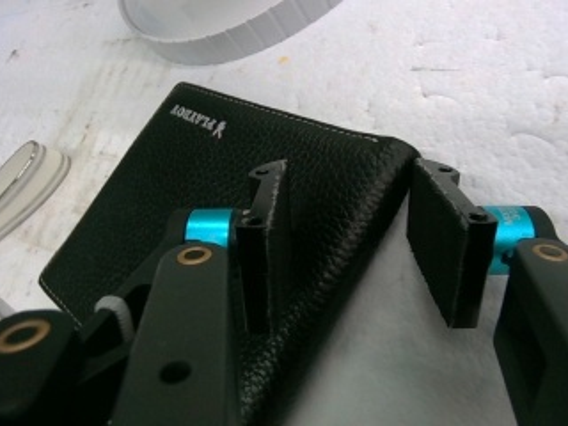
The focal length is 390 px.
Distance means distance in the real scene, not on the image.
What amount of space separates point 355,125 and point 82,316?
105mm

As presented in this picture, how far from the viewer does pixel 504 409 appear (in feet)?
0.265

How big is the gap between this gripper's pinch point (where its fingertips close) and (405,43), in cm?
6.9

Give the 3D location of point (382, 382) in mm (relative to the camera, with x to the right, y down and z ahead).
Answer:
(25, 43, 95)

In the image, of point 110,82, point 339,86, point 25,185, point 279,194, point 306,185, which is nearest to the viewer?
point 279,194

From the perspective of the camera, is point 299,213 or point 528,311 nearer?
point 528,311

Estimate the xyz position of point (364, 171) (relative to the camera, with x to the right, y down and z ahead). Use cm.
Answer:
(2.3, -1.2, 10.7)

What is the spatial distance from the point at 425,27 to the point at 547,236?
86 mm

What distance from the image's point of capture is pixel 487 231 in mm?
69

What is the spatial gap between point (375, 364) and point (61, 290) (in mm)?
110

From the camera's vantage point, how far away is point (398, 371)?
0.094m

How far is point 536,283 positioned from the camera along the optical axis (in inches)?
2.32

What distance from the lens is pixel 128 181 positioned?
0.145 meters

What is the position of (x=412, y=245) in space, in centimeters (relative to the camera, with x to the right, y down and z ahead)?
(3.5, 0.9, 10.3)

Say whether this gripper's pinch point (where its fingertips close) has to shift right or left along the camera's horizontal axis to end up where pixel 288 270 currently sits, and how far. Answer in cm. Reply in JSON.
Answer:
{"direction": "left", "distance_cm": 1.8}

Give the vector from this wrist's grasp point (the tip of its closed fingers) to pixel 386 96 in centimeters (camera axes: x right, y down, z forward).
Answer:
(1.4, -4.4, 1.2)

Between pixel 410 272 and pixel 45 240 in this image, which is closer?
pixel 410 272

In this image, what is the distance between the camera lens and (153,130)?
0.498 feet

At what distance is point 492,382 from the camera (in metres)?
0.083

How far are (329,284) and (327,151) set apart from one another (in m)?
0.037

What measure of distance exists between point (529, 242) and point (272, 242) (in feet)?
0.162

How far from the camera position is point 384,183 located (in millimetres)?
101

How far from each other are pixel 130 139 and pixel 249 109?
0.254ft

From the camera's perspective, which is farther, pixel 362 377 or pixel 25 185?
pixel 25 185

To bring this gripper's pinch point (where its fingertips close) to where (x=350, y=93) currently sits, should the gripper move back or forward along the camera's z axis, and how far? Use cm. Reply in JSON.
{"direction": "forward", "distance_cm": 2.0}

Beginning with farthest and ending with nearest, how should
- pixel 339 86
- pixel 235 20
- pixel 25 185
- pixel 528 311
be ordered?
pixel 25 185, pixel 235 20, pixel 339 86, pixel 528 311

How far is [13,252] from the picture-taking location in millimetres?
201
